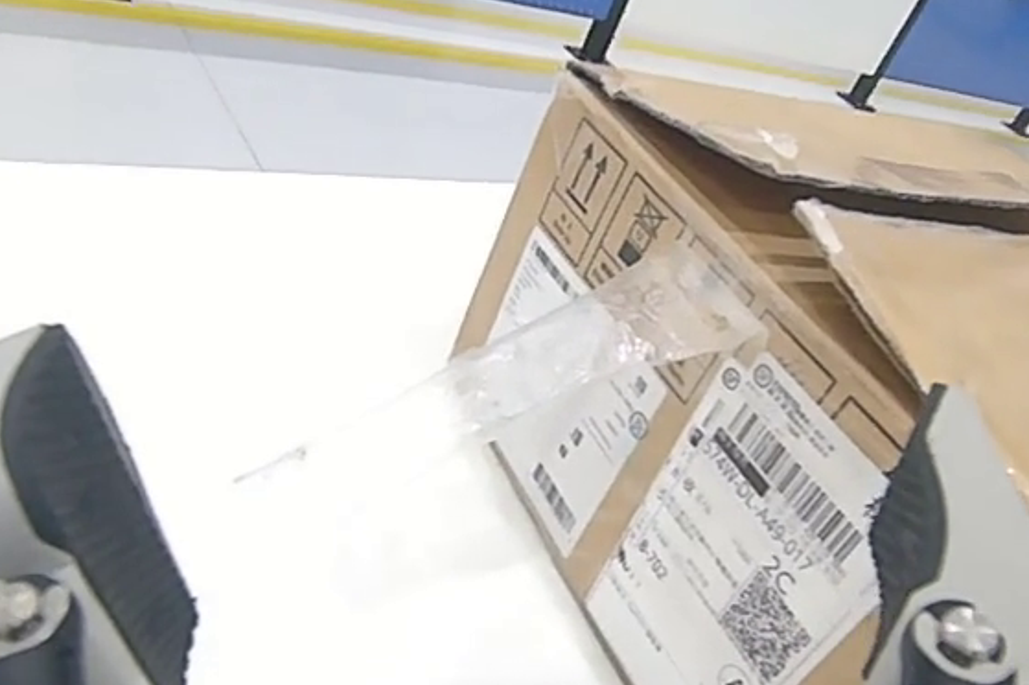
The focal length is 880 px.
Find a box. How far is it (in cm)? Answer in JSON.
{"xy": [700, 498], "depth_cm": 29.8}
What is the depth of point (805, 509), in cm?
26.3
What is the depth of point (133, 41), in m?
1.883
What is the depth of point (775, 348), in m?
0.269
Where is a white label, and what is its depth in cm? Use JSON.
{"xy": [742, 573], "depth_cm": 28.4}
